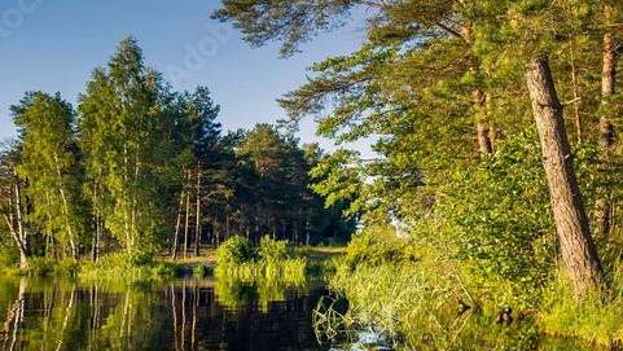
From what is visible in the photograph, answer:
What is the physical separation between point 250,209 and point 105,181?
25.8 meters

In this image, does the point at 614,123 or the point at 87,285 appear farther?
the point at 87,285

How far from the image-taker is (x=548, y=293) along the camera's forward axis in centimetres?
964

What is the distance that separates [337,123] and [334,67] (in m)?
1.55

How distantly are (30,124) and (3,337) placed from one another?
3091 cm

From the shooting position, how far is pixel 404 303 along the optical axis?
11.3 metres

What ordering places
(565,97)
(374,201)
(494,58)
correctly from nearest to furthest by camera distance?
(494,58) → (374,201) → (565,97)

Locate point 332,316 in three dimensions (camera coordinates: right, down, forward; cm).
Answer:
(49, 336, 1278)

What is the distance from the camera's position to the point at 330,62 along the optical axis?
15205 millimetres

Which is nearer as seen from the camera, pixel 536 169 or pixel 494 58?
pixel 494 58

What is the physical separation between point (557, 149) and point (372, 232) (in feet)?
17.5

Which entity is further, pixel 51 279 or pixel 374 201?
pixel 51 279

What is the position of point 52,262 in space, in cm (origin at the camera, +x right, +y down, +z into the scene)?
(-1800, 611, 3802)

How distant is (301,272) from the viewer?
93.3 feet

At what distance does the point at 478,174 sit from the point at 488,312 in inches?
146

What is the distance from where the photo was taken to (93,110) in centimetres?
3462

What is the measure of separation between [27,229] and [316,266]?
2662 cm

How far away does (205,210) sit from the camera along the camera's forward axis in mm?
58159

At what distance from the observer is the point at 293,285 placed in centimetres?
2435

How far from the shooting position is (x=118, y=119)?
33500 millimetres

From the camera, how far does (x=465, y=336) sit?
9632mm

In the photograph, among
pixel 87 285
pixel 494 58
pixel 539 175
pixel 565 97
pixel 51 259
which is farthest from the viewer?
pixel 51 259

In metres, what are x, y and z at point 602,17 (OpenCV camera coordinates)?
(6.43, -3.45, 12.28)
